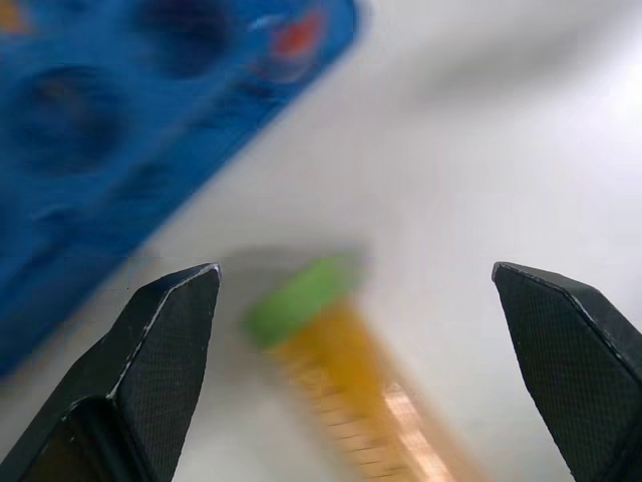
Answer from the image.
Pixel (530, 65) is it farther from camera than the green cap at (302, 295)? Yes
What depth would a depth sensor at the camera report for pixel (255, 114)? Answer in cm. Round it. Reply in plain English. Approximately 14cm.
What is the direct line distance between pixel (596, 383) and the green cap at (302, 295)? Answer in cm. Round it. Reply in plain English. Close to 7cm.
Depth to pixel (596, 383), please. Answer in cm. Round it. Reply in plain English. 6cm.
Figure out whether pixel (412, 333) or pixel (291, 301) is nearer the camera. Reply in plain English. Pixel (291, 301) sits closer.
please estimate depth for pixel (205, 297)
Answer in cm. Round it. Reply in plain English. That's 9cm.
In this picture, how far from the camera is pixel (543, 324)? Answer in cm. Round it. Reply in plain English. The depth is 8cm.
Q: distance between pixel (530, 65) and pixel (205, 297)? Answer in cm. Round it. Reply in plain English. They're about 15cm apart.
